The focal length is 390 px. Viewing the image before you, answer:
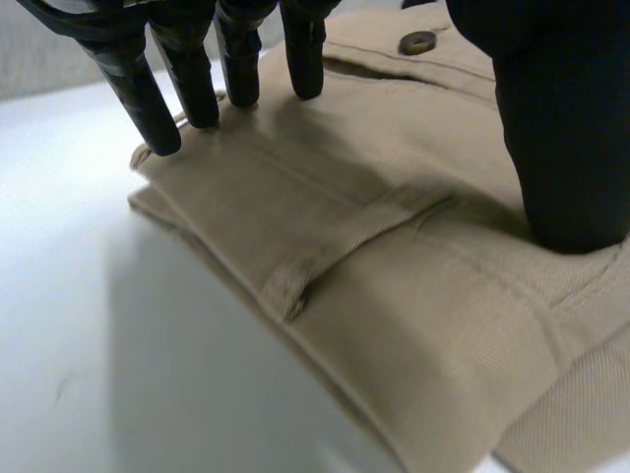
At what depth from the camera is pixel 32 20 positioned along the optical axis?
1.501 feet

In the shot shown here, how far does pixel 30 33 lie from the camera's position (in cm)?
46.2

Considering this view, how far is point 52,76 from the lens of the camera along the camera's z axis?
49.1cm

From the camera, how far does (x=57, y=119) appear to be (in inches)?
15.31

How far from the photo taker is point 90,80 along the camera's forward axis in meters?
0.510

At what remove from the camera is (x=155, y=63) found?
0.536 m
